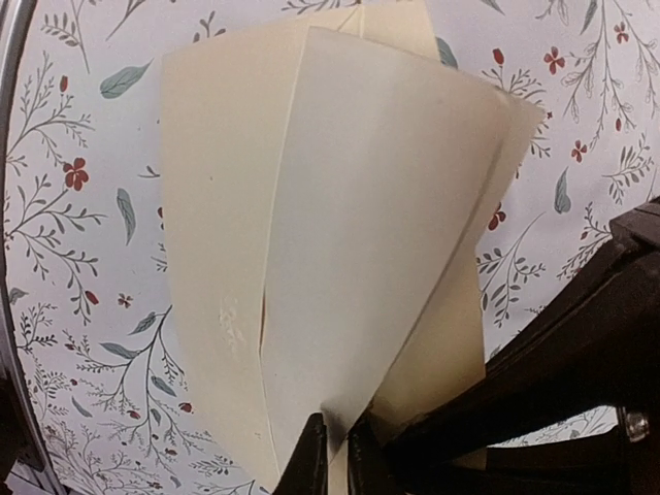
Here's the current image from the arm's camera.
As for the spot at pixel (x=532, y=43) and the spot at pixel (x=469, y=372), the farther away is the spot at pixel (x=532, y=43).
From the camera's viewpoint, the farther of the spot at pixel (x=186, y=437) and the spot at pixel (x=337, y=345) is the spot at pixel (x=186, y=437).
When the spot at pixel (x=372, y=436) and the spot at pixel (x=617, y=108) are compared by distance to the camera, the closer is the spot at pixel (x=372, y=436).
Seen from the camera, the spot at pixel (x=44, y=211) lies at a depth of 16 centimeters.
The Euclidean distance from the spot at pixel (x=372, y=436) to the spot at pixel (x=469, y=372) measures 3 centimeters.
